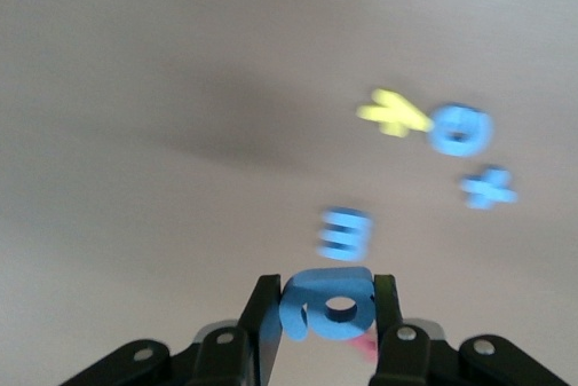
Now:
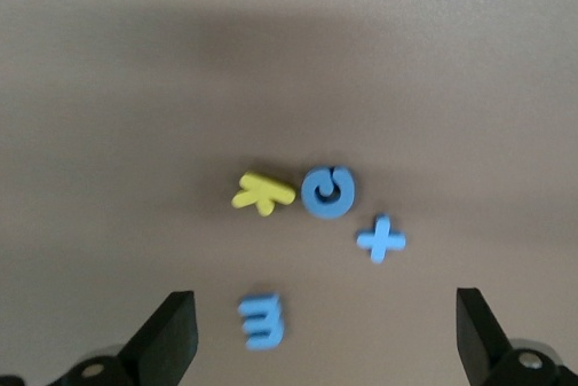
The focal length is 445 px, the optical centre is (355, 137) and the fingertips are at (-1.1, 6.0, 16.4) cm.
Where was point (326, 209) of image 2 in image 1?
[450, 146]
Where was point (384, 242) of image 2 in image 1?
[494, 193]
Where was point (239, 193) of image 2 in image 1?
[375, 106]
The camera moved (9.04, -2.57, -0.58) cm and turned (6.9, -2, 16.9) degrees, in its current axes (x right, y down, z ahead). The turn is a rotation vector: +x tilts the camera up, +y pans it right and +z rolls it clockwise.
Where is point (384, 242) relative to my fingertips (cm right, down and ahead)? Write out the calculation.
In image 1: (494, 193)
Lens distortion: small
With the camera's turn undone = (494, 193) rotated by (-6.9, 2, -16.9) degrees = (532, 202)
Shift in x = 532 - 384 = 148 px
Pixels from centre = 532 - 355 = 177 px
Depth = (focal length × move right - pixels from centre × move ahead) / shift = (445 × 9.04 - 177 × (-0.58)) / 148 = (4022.8 - (-102.66)) / 148 = 4125.46 / 148 = 27.9 cm
Right of the camera = (x - centre x) × depth / focal length = (384 - 355) × 27.9 / 445 = 1.8 cm
Down from the camera = (y - centre y) × depth / focal length = (242 - 137) × 27.9 / 445 = 6.6 cm
From the fingertips = (right, down, depth) - fingertips = (1.8, 6.6, 27.9) - (-1.1, 6.0, 16.4) = (2.9, 0.6, 11.5) cm
Between the fingers? no
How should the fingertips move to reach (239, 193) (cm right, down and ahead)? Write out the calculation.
In image 1: (375, 106)
Lens distortion: small
With the camera's turn undone = (375, 106) rotated by (-6.9, 2, -16.9) degrees = (388, 152)
Shift in x = 388 - 239 = 149 px
Pixels from centre = 388 - 355 = 33 px
Depth = (focal length × move right - pixels from centre × move ahead) / shift = (445 × 9.04 - 33 × (-0.58)) / 149 = (4022.8 - (-19.14)) / 149 = 4041.94 / 149 = 27.1 cm
Right of the camera = (x - centre x) × depth / focal length = (239 - 355) × 27.1 / 445 = -7.1 cm
Down from the camera = (y - centre y) × depth / focal length = (193 - 137) × 27.1 / 445 = 3.4 cm
From the fingertips = (right, down, depth) - fingertips = (-7.1, 3.4, 27.1) - (-1.1, 6.0, 16.4) = (-6.0, -2.6, 10.7) cm
Between the fingers? no
